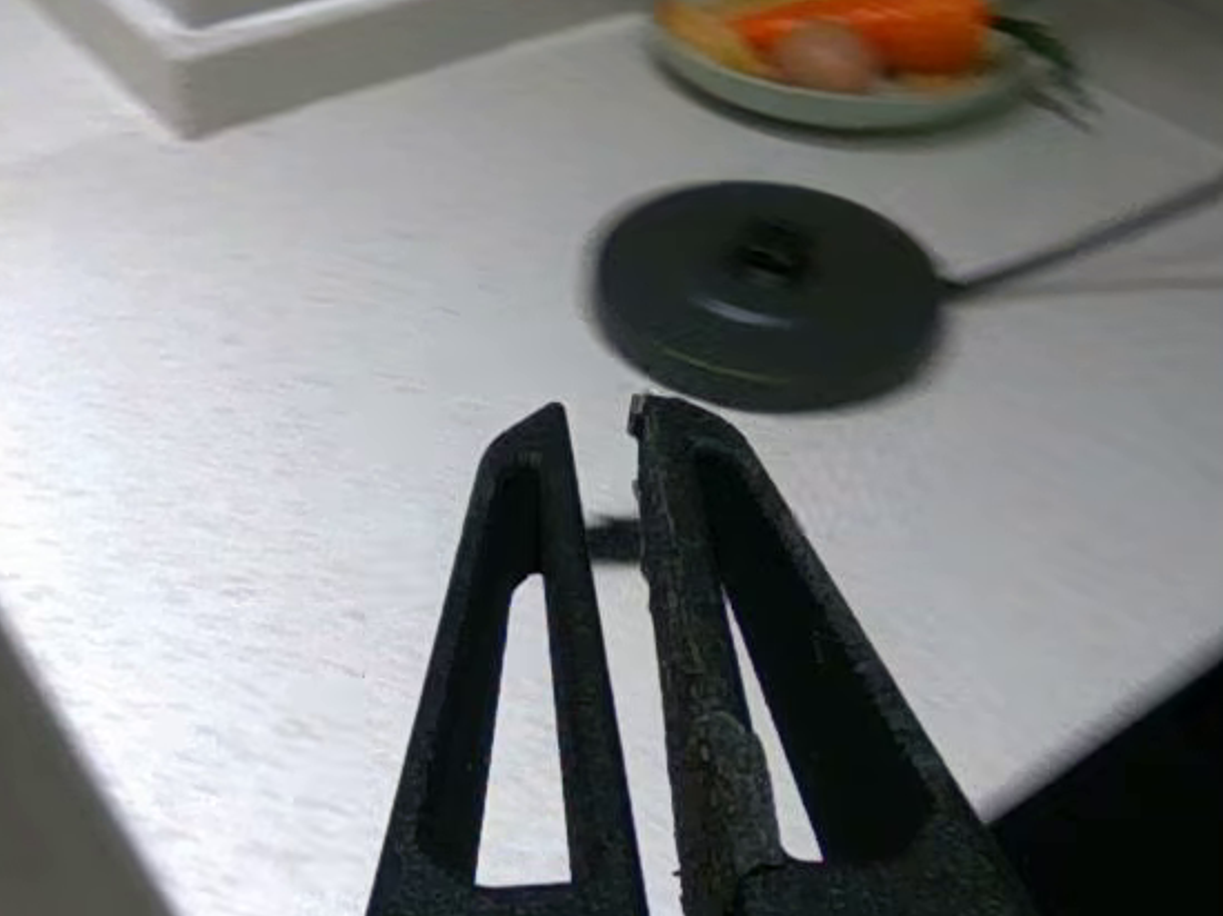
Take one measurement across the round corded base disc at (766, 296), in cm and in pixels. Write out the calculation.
Actual size ≈ 12.8 cm
Edge pixels: (594, 296), (943, 296)
Apparent size = 943 − 594 = 349 px
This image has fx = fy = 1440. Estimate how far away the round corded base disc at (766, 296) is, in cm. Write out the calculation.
Depth = focal length × actual size / apparent size = 1440 × 12.8 / 349 = 52.8 cm
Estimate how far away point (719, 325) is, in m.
0.52
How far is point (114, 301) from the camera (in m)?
0.55
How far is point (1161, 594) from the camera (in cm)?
44.1
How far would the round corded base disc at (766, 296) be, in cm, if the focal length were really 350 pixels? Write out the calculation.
Depth = focal length × actual size / apparent size = 350 × 12.8 / 349 = 12.8 cm
